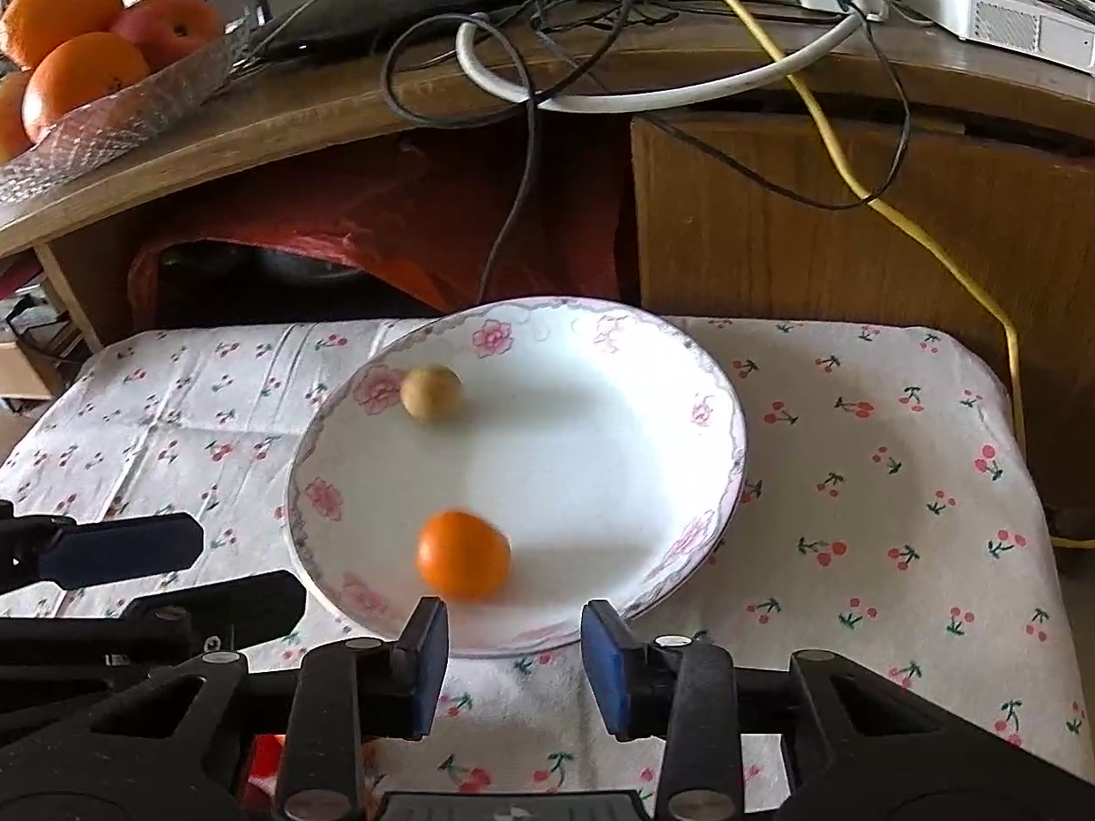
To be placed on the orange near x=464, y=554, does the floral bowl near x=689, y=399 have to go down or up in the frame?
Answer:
Down.
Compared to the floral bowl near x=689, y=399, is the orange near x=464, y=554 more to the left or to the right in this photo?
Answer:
Left.
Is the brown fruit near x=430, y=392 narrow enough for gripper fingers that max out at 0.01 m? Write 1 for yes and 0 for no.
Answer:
0
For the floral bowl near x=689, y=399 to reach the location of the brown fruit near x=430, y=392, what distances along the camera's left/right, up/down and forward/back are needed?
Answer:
0.102 m to the left, then 0.006 m up, then 0.035 m forward.
